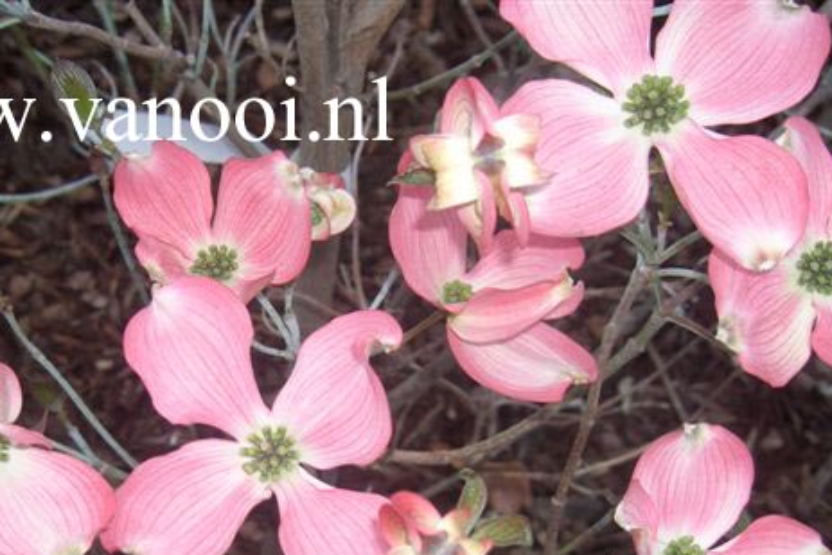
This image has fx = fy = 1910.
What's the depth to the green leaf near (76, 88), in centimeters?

54.1 cm from the camera.

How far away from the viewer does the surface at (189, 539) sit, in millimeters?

Roughly 510 mm from the viewpoint.

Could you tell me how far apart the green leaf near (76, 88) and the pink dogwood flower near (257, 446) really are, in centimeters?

Straight line: 11.4 cm.

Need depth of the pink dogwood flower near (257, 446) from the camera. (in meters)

Estimated at 0.534 m.

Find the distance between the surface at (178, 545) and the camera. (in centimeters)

I'd say 50.8 cm.

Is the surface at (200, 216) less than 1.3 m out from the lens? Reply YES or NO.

YES

